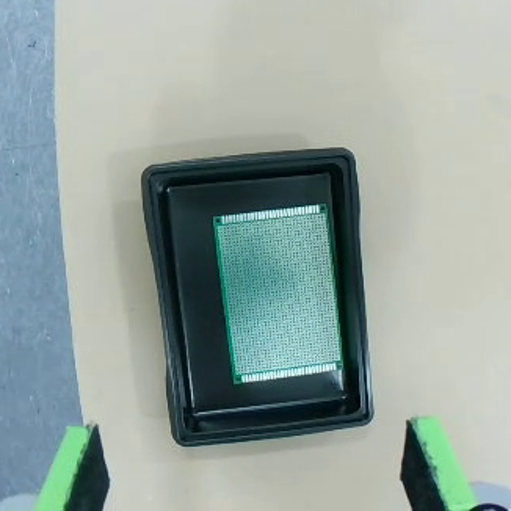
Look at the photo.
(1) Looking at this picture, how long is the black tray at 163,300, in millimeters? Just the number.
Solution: 192
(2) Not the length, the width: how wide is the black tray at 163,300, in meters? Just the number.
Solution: 0.133
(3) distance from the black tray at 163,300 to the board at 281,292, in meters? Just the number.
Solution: 0.085
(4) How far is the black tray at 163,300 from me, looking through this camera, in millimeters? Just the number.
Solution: 359
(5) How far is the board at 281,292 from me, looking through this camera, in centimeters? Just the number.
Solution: 39.4
